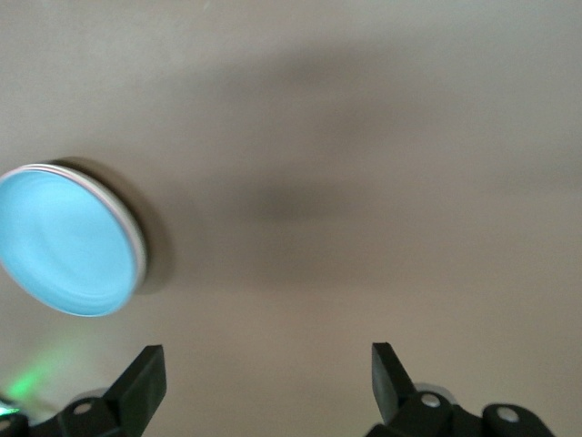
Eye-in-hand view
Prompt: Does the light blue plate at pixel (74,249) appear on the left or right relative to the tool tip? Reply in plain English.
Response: Left, as far as I can tell.

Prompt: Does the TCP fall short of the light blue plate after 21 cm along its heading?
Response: yes

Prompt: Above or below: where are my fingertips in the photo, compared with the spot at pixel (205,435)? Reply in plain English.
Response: In the photo, the fingertips are above the spot at pixel (205,435).

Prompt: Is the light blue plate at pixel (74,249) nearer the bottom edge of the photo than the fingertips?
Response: No.

